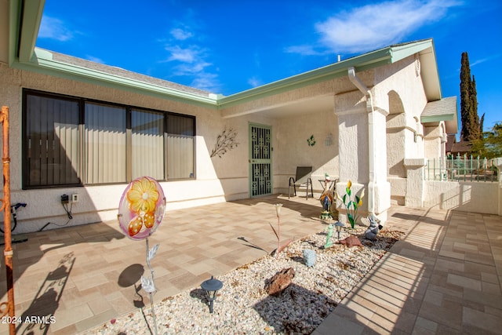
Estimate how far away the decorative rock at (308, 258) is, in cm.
316.2
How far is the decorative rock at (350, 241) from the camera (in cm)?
390.0
